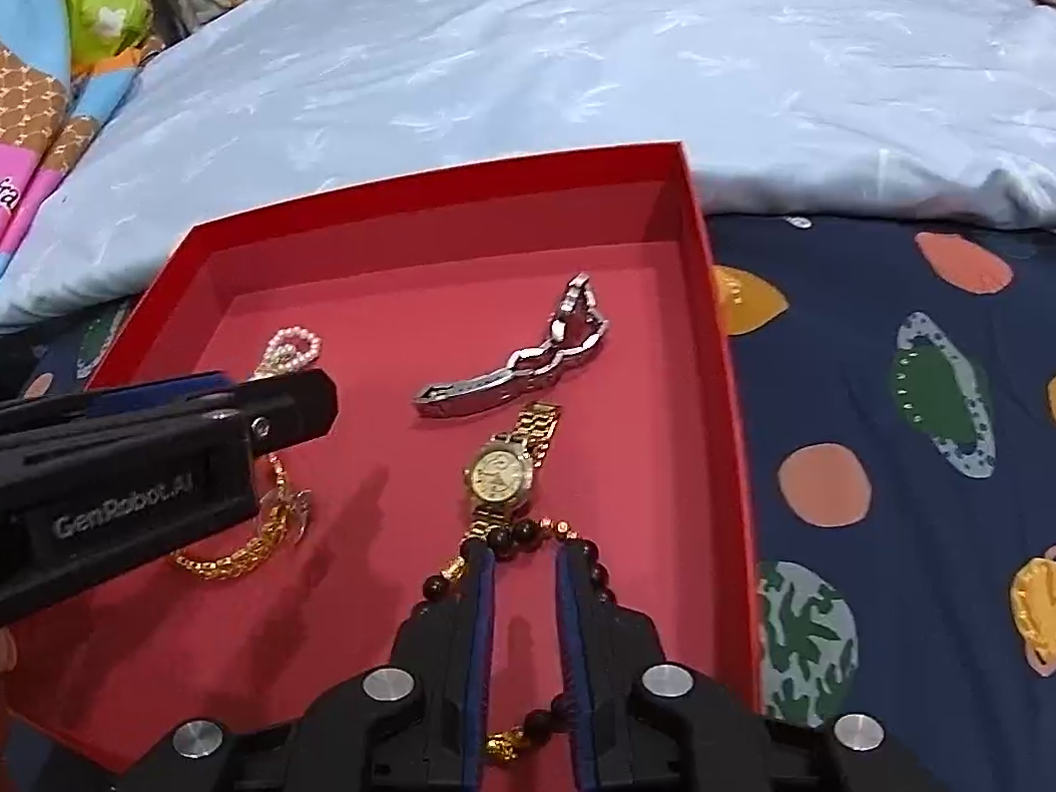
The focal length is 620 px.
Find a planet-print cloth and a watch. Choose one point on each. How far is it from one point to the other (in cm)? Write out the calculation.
Planet-print cloth: at (1006, 558), depth: about 14.3 cm
Watch: at (499, 477), depth: about 18.7 cm
Gap across the image: about 15.6 cm
Depth gap = 18.7 - 14.3 = 4.4 cm
Total distance = sqrt(gap across the image^2 + depth gap^2) = sqrt(15.6^2 + 4.4^2) = 16.2 cm
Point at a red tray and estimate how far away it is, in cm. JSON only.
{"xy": [416, 278], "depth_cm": 27.7}
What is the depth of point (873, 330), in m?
0.205
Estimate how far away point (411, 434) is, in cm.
22.1
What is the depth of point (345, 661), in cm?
17.2
